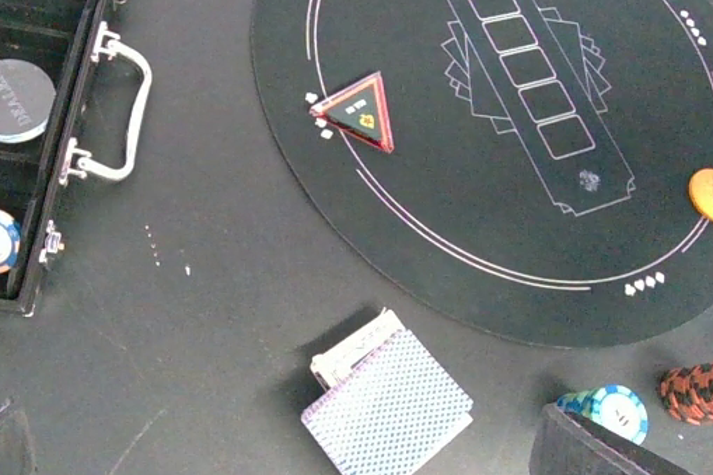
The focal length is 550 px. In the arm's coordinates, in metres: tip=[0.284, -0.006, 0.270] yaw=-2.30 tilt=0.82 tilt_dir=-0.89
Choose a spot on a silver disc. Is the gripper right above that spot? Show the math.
Silver disc: pixel (7, 98)
Going straight down, the gripper lands at: (211, 450)
Offset right in the picture ≈ -0.151 m
Offset up in the picture ≈ 0.222 m
Picture right, in the arm's axes = (cos(yaw), sin(yaw)) = (cos(-2.30), sin(-2.30)) = (-0.666, -0.746)
Picture up, in the arm's axes = (-sin(yaw), cos(yaw)) = (0.746, -0.666)
Move = offset right * picture right + offset up * picture up = -0.151 * (-0.666, -0.746) + 0.222 * (0.746, -0.666) = (0.266, -0.035) m
Target = tip + move = (0.284, -0.006) + (0.266, -0.035) = (0.550, -0.041) m
Distance to move = sqrt(0.266^2 + (-0.035)^2) = 0.268 m
Lined up (within 0.02 m)? 0.268 >= 0.02, so no
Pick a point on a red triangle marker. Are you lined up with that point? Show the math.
Red triangle marker: pixel (356, 109)
Going straight down, the gripper lands at: (211, 450)
Offset right in the picture ≈ 0.098 m
Offset up in the picture ≈ 0.250 m
Picture right, in the arm's axes = (cos(yaw), sin(yaw)) = (cos(-2.30), sin(-2.30)) = (-0.666, -0.746)
Picture up, in the arm's axes = (-sin(yaw), cos(yaw)) = (0.746, -0.666)
Move = offset right * picture right + offset up * picture up = 0.098 * (-0.666, -0.746) + 0.250 * (0.746, -0.666) = (0.121, -0.240) m
Target = tip + move = (0.284, -0.006) + (0.121, -0.240) = (0.405, -0.246) m
Distance to move = sqrt(0.121^2 + (-0.240)^2) = 0.269 m
Lined up (within 0.02 m)? 0.269 >= 0.02, so no
